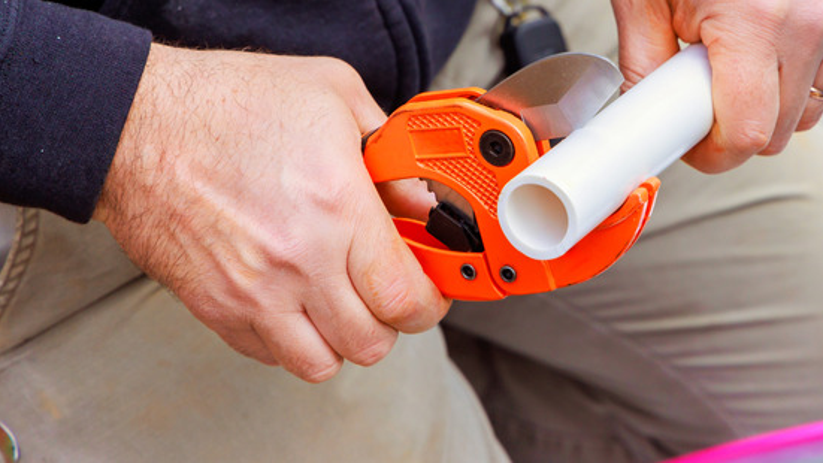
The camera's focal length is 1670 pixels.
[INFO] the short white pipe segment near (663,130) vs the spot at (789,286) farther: The spot at (789,286)
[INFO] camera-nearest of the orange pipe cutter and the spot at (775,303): The orange pipe cutter
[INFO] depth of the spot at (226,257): 643 mm
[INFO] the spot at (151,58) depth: 658 mm
